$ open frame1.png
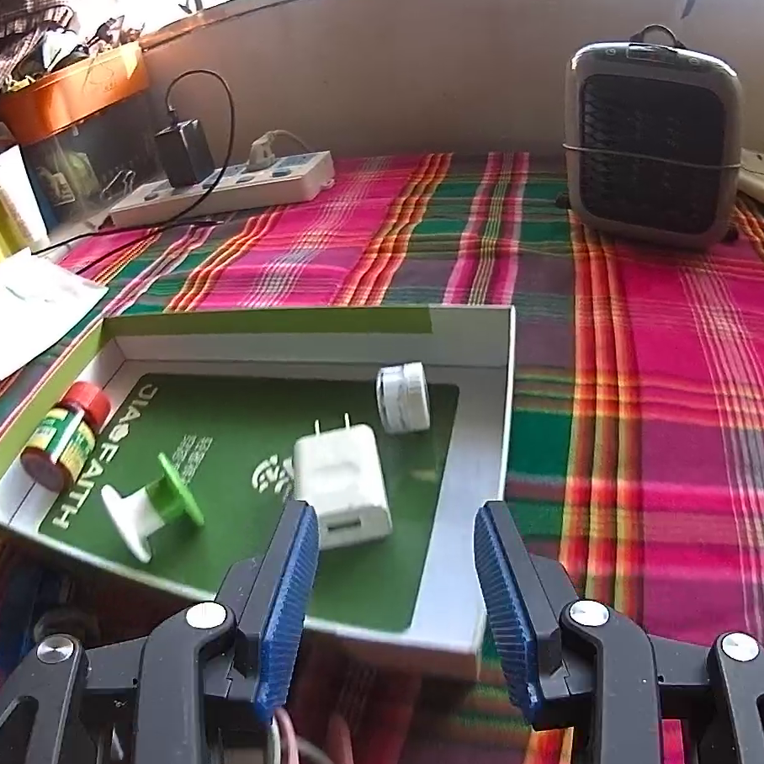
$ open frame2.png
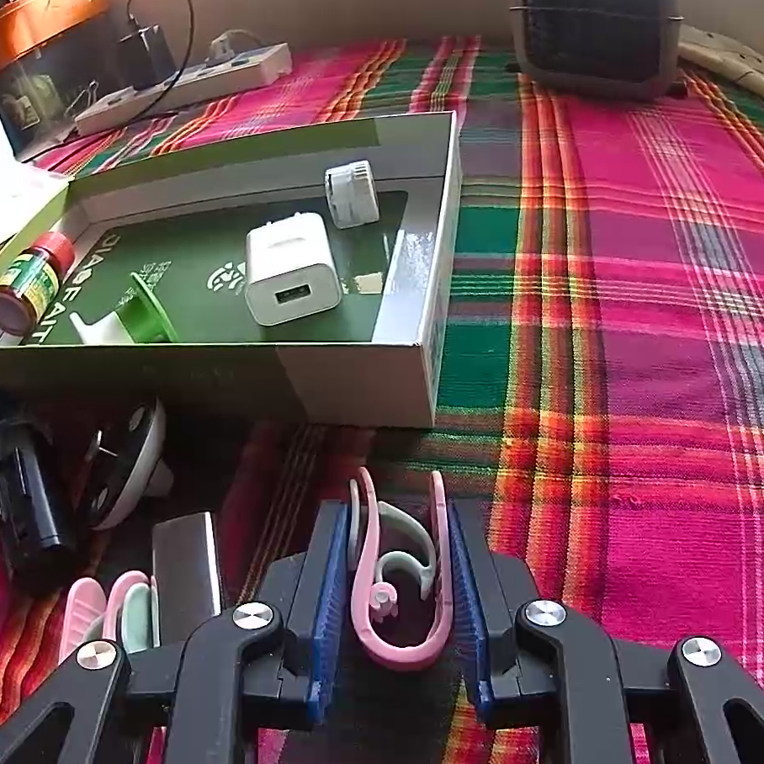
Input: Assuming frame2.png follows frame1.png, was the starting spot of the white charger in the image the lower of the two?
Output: yes
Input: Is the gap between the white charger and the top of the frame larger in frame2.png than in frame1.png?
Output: no
